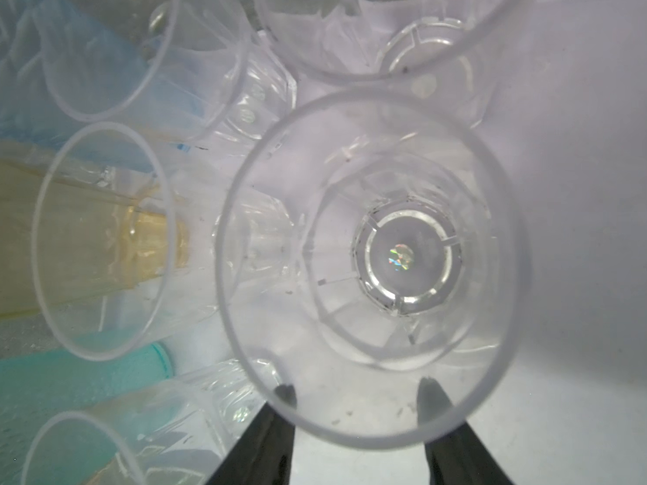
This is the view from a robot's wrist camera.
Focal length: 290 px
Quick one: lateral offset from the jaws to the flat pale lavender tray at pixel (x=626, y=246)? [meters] Should be 0.113 meters right.
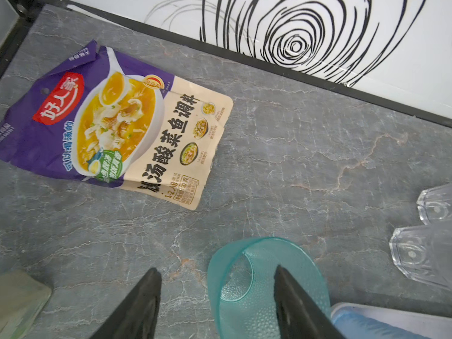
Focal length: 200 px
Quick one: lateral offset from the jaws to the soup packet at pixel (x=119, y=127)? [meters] Should be 0.117 meters left.
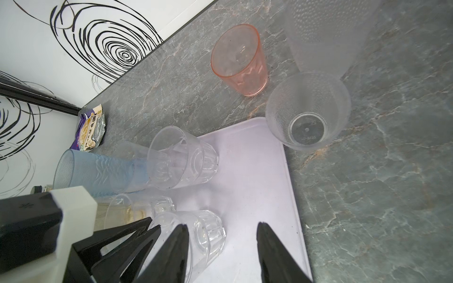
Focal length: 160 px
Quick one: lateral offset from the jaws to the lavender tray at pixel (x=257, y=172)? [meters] Should be 0.052 meters right.
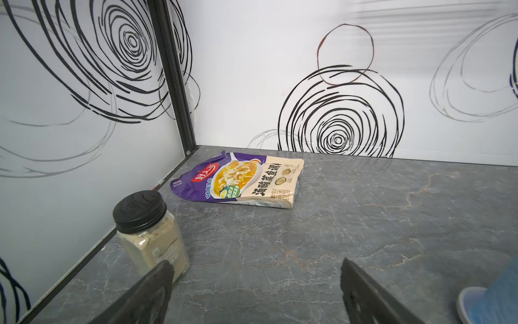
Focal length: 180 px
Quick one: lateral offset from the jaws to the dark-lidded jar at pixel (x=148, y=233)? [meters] Should be 0.101 meters left.
